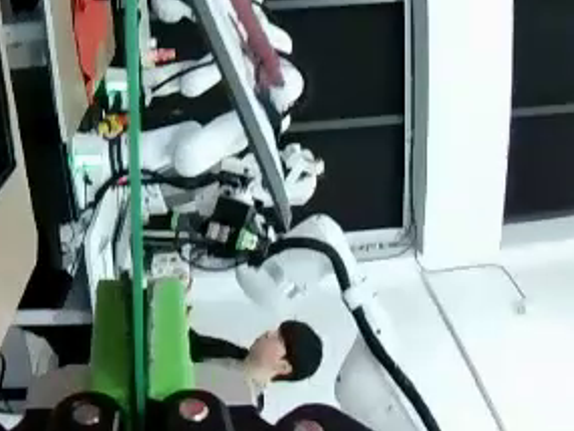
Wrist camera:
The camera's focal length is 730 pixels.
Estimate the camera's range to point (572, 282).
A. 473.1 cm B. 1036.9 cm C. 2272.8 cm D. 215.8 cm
A. 473.1 cm
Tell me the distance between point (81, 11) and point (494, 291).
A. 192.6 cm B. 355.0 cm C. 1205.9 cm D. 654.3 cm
B. 355.0 cm
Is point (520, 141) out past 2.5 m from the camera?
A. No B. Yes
B. Yes
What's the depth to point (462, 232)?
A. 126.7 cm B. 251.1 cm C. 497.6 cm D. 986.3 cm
C. 497.6 cm
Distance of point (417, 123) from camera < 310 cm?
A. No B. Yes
A. No
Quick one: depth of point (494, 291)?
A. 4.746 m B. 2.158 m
A. 4.746 m
